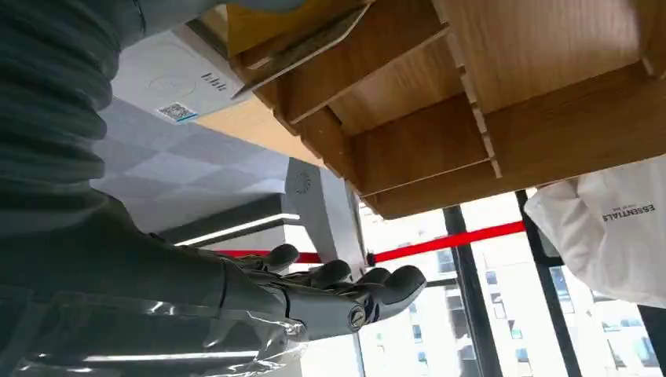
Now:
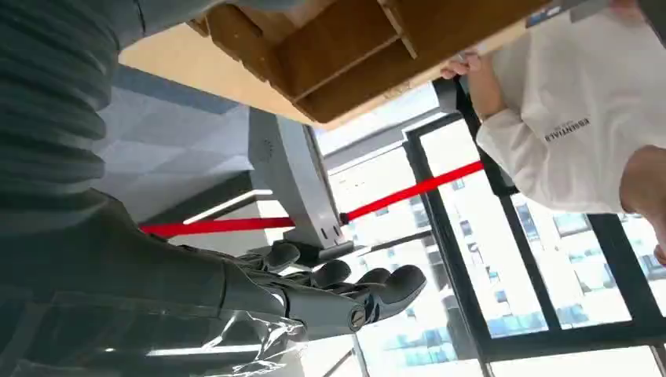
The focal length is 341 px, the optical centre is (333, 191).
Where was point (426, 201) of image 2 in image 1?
[455, 251]
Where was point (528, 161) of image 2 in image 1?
[581, 239]
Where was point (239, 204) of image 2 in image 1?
[266, 226]
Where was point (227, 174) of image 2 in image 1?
[258, 195]
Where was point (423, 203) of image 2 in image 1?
[452, 252]
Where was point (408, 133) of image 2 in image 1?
hidden
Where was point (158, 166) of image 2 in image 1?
[196, 180]
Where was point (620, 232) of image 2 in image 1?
out of view
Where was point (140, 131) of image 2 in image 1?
[186, 146]
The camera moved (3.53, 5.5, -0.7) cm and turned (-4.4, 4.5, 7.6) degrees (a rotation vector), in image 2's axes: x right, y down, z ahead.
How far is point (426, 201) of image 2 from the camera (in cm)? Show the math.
In image 1: (455, 251)
Lens distortion: small
Corrected for the turn = (455, 251) rotated by (4.4, -4.5, -7.6) degrees = (430, 209)
Parallax in y = 209 - 201 = 8 px, too small to triangulate
Estimated depth ≈ 351.6 cm
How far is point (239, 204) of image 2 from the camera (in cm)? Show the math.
In image 1: (266, 226)
Lens distortion: small
Corrected for the turn = (266, 226) rotated by (4.4, -4.5, -7.6) degrees = (242, 211)
Parallax in y = 211 - 204 = 7 px, too small to triangulate
Estimated depth ≈ 339.9 cm
